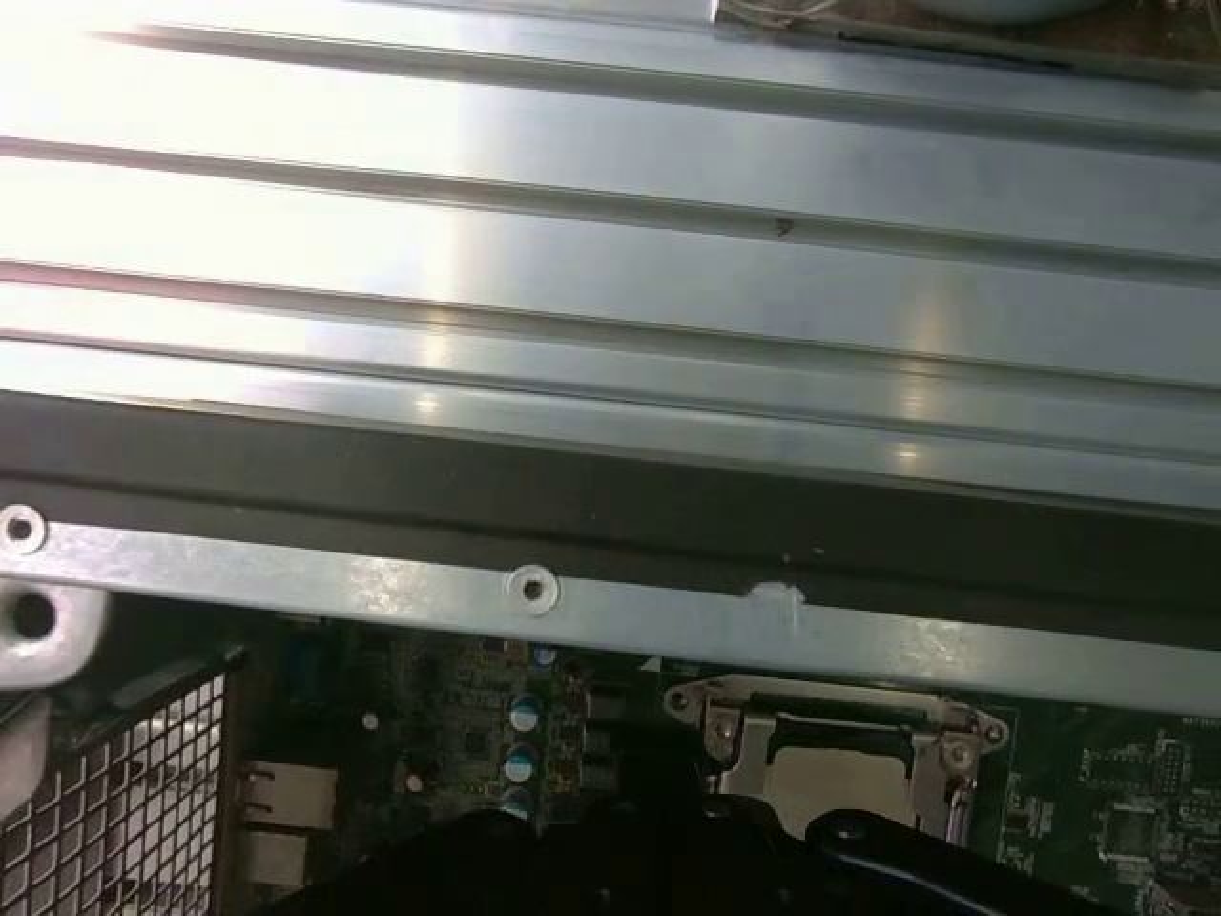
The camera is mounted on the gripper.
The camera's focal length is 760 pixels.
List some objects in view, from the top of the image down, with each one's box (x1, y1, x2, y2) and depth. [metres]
1. ribbed metal panel: [0, 2, 1221, 510]; 0.244 m
2. green circuit board: [263, 622, 1221, 916]; 0.226 m
3. blue silver capacitor: [509, 695, 542, 733]; 0.218 m
4. blue silver capacitor: [502, 744, 538, 784]; 0.219 m
5. blue silver capacitor: [500, 786, 532, 822]; 0.220 m

